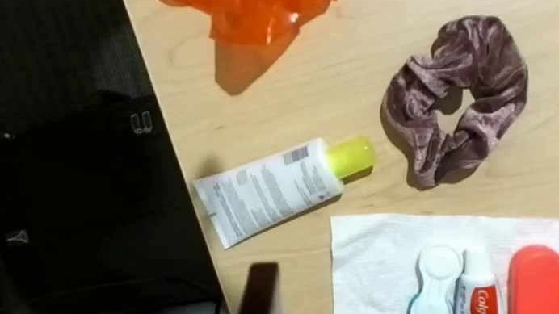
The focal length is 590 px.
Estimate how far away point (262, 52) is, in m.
0.40
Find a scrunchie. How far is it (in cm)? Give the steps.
Location: (475, 62)
Endpoints: (394, 129), (525, 62)
Size in pixels = √((525 − 394)² + (129 − 62)²) = 147 px
Actual size ≈ 9.2 cm
Distance = focal length × actual size ÷ size in pixels = 590 × 9.2 ÷ 147 = 36.9 cm
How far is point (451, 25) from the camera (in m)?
0.37
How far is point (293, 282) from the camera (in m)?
0.43
